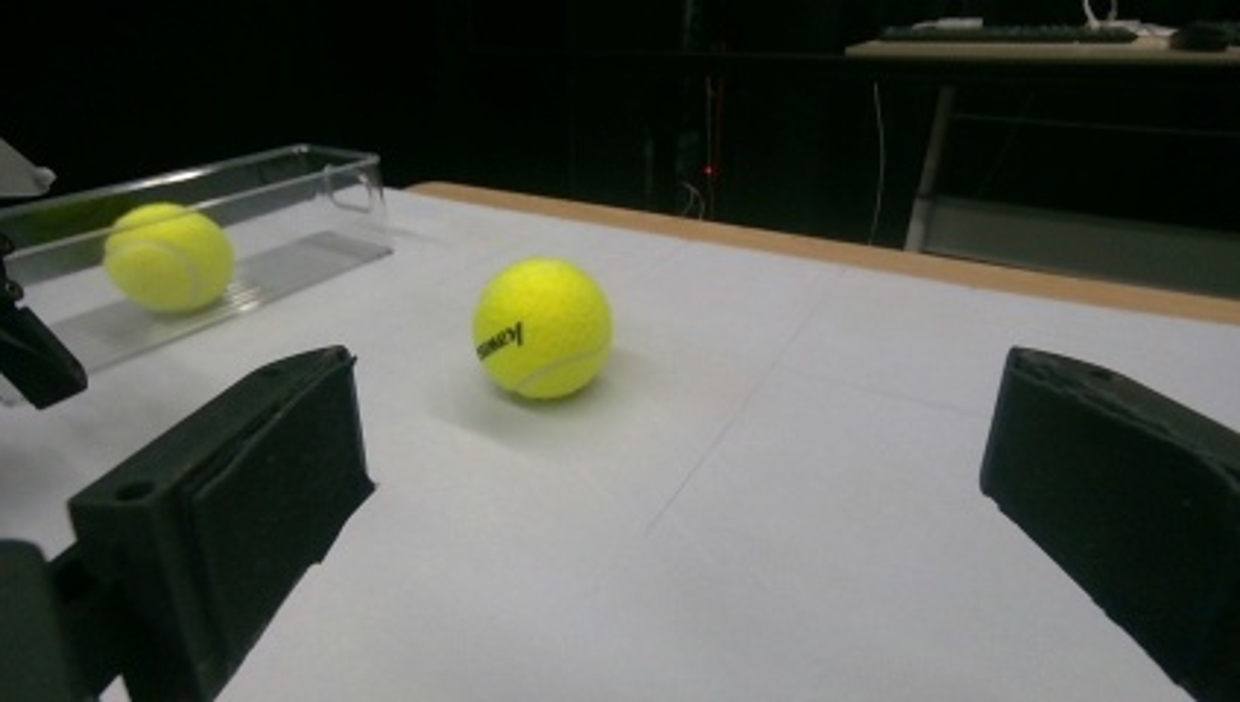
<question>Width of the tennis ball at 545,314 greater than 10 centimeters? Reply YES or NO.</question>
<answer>NO</answer>
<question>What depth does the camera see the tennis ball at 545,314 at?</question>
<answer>approx. 11 inches</answer>
